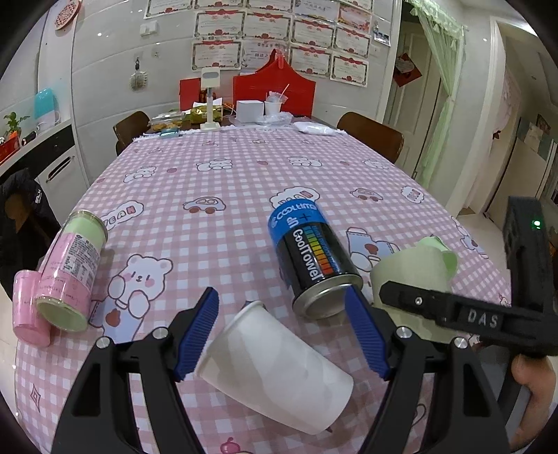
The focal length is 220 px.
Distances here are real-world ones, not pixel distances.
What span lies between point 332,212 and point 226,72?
3.614ft

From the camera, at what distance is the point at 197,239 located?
0.261 metres

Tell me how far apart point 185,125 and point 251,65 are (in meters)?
0.596

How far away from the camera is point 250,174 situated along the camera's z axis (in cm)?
41.2

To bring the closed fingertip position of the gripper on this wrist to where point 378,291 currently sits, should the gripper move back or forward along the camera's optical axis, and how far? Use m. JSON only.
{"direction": "forward", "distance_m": 0.030}

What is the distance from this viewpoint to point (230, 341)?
107mm

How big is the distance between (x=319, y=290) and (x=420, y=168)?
2367mm

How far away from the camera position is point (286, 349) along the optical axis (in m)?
0.115

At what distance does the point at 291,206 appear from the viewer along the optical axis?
223mm

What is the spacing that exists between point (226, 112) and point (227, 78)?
0.282m

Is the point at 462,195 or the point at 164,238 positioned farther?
the point at 462,195

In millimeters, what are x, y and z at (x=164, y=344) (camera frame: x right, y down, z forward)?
(-45, 43, 67)

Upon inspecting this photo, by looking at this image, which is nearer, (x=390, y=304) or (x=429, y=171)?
(x=390, y=304)

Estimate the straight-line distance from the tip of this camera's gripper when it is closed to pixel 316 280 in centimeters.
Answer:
3.8

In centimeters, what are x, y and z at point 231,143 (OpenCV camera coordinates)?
(-14.0, -25.2, 55.4)

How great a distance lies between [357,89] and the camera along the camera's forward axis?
3.753ft

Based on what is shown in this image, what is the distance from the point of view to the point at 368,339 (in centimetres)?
8.2

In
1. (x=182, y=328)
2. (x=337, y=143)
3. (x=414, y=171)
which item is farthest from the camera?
(x=414, y=171)

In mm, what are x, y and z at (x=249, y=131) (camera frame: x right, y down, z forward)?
(-105, -345, 665)

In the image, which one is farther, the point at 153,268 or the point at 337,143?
the point at 337,143

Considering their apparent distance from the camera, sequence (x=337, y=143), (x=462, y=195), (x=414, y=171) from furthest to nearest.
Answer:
(x=414, y=171) → (x=462, y=195) → (x=337, y=143)

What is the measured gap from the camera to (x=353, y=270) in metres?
0.167

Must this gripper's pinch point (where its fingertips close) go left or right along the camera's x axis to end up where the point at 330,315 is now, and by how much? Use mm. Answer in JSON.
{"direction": "right", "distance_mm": 47}

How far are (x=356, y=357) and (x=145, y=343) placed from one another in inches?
6.87

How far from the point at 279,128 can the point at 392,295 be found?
2.401 feet

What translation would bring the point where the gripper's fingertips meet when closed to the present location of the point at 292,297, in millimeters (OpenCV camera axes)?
(10, 19, 44)

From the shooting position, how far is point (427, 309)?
110 millimetres
